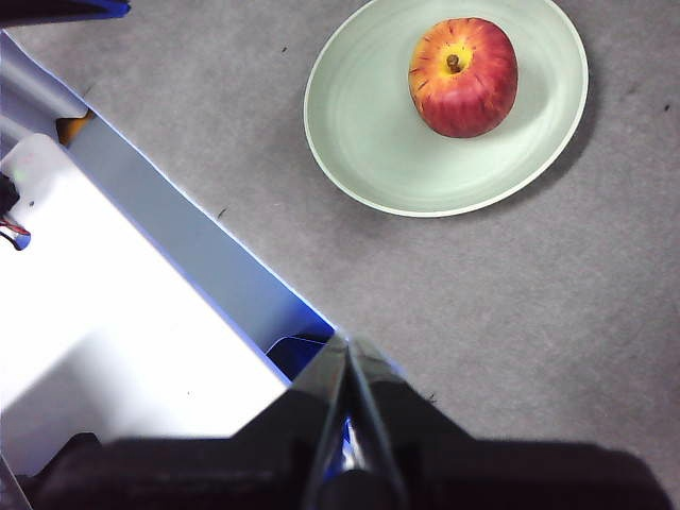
Is the apple @ column 462, row 77 or is the spot at column 220, row 61 the farther one from the camera?
Answer: the spot at column 220, row 61
Tell me the distance from the camera to the green plate @ column 367, row 128. No need to be exact. Say it as you would aloud.
Answer: thirty-seven centimetres
whether the spot at column 299, row 63 is farther from the viewer than the spot at column 369, row 272
Yes or no?
Answer: yes
How far away does the spot at column 659, row 222 sit from the point where this was shot? No need to be exact. Say it as you would aloud.
Answer: thirty centimetres
Not the pixel distance, the real one: how far is the apple @ column 462, row 77 from the spot at column 220, row 61? No need to be exact. Say it as you would aloud.
Answer: twenty-five centimetres
how much further back is the spot at column 78, row 176 compared to the spot at column 650, row 179
No need to be exact. Say it as you would aloud.
Answer: sixteen centimetres
Can you tell how far the spot at column 553, row 418 is from the camera? No need to be exact. Say it as you would aloud.
Answer: twenty-eight centimetres
If I drew a straight line from the green plate @ column 367, row 128 to the spot at column 553, row 418, how long would it be? No need to be exact. Say it as you would aloud.
Answer: twenty-four centimetres
